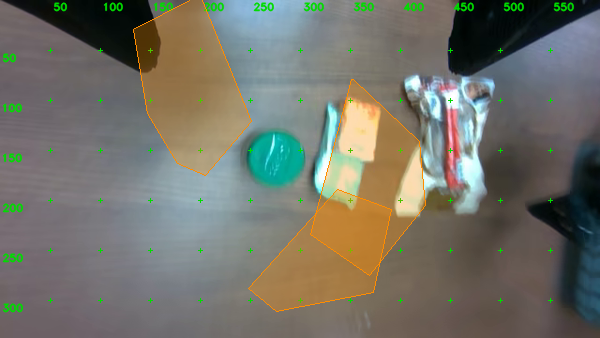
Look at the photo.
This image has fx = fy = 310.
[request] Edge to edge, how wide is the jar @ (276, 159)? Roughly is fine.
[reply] Roughly 6 centimeters.
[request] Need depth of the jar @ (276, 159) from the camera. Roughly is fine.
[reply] Close to 34 centimeters.
